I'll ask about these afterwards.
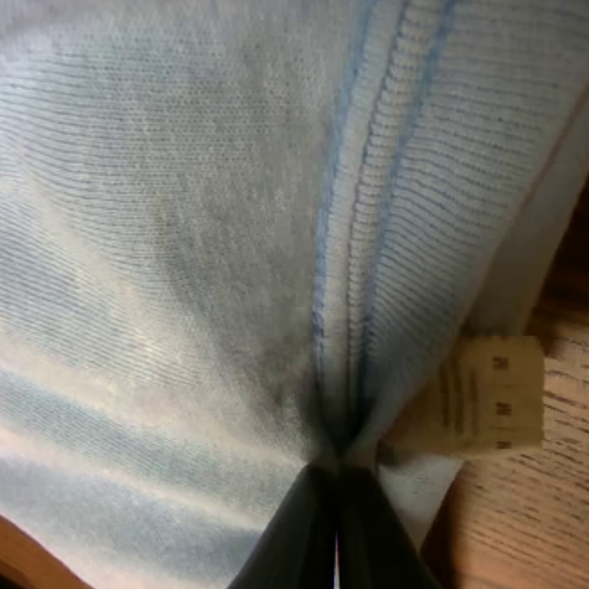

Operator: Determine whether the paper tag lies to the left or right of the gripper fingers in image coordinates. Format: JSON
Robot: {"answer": "right"}
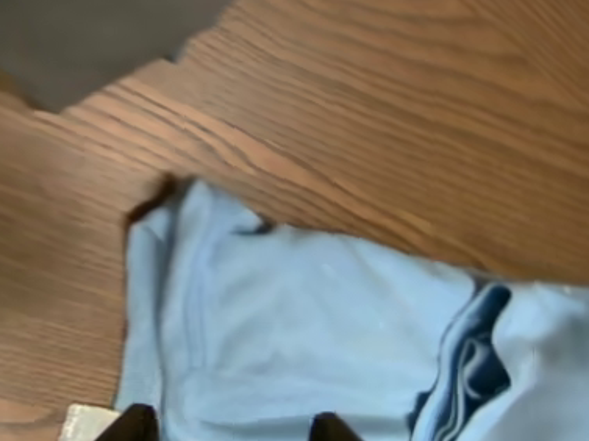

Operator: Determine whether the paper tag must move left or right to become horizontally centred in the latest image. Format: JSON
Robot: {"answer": "right"}
